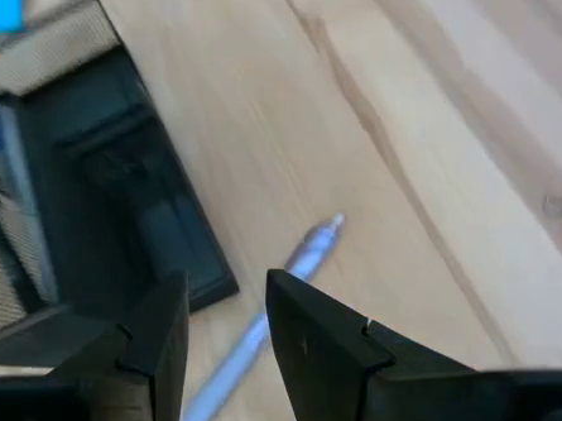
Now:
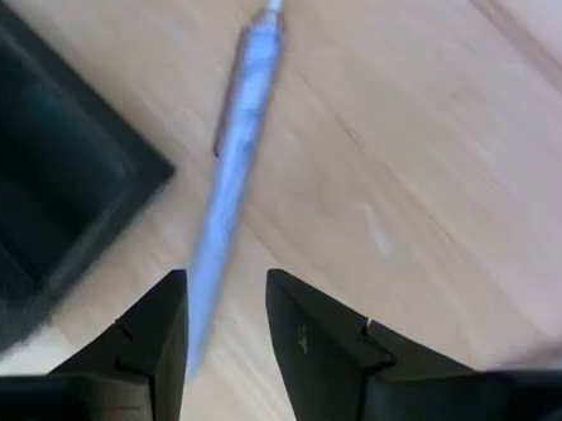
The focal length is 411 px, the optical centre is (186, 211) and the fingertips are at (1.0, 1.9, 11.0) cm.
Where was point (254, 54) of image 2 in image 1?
[316, 244]
